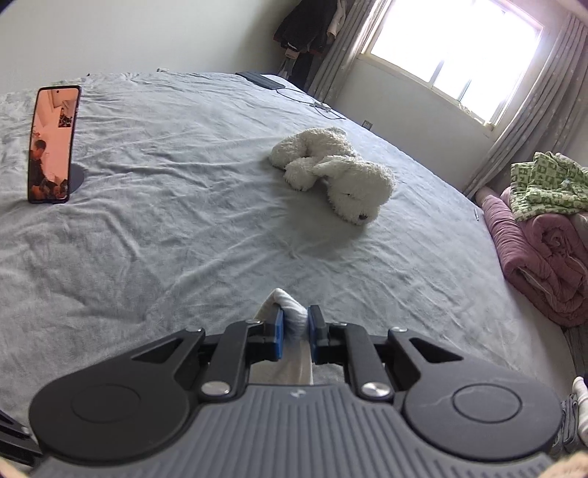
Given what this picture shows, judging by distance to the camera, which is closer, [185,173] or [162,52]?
[185,173]

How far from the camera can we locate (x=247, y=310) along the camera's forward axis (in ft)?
0.920

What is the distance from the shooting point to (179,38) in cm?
126.3

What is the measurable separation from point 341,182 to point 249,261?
9.66 inches

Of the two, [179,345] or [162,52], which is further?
[162,52]

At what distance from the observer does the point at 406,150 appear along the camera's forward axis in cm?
218.2

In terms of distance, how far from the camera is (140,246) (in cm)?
28.0

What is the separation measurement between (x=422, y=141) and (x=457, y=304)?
2053 mm

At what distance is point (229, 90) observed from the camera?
94.7cm

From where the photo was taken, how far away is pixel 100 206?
28.7 centimetres

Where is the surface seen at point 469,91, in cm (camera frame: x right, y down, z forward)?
(155.1, -136.2, 178.2)

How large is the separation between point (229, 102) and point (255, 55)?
1553 millimetres

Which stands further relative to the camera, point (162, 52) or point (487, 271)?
point (162, 52)

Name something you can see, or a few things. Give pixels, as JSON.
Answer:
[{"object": "phone", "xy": [53, 143]}, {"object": "pink blanket", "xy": [544, 264]}, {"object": "green patterned cloth", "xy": [548, 187]}]

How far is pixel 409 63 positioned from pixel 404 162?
62.48 inches

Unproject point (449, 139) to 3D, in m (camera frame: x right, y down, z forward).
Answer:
(1.308, -0.886, 1.931)

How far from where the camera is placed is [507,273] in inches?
26.55

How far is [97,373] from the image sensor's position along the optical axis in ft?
0.167
